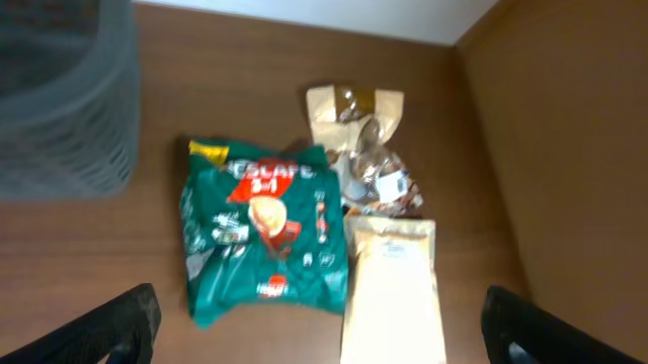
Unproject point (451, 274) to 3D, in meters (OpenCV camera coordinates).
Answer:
(0.210, 0.152, 0.530)

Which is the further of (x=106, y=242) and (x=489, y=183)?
(x=489, y=183)

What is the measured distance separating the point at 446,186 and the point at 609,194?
22.4 centimetres

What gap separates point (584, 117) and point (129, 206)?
0.67 metres

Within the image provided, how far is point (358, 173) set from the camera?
0.52m

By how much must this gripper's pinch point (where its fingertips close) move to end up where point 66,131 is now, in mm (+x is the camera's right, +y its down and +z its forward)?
(-170, -68, 123)

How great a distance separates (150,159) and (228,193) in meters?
0.14

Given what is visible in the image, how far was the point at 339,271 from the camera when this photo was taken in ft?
1.35

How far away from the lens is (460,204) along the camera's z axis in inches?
22.97

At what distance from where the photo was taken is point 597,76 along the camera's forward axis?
47.9 centimetres

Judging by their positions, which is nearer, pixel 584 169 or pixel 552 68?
pixel 584 169

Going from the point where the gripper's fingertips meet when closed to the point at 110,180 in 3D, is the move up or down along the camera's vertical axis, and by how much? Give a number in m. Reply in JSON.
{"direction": "up", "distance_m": 0.035}

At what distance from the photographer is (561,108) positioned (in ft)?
1.73

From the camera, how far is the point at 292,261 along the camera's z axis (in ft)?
1.32

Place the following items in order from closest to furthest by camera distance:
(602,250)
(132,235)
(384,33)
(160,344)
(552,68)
1. (160,344)
2. (132,235)
3. (602,250)
4. (552,68)
5. (384,33)

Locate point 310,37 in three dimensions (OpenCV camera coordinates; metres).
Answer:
(-0.020, -0.267, 0.610)

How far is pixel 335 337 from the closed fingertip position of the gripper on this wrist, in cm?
39.3

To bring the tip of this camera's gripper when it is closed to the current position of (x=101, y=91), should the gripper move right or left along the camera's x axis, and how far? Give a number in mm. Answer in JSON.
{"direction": "left", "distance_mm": 143}

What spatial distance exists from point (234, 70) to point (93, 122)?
1.100 ft

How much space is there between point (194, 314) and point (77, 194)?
0.634 ft

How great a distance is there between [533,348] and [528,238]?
0.60 metres

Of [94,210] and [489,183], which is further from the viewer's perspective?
[489,183]

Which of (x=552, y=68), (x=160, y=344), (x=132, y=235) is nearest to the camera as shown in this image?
(x=160, y=344)

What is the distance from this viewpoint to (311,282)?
1.329ft

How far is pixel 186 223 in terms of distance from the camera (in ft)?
1.29

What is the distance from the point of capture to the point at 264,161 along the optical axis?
451 mm

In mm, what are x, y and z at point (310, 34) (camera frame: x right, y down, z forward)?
(-20, -273, 612)
